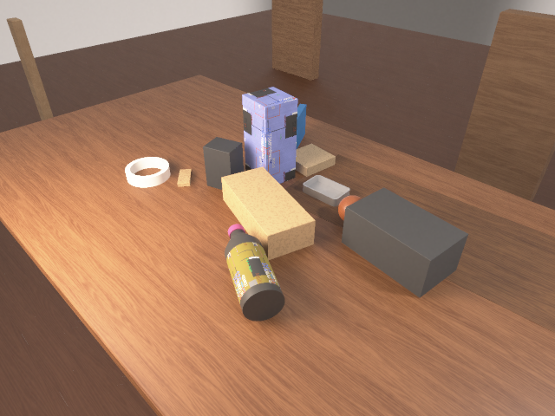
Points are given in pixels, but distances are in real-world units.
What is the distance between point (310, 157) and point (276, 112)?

19.2cm

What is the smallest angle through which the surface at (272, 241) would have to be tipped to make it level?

90°

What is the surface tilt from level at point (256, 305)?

90°

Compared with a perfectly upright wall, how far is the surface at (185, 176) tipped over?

89°

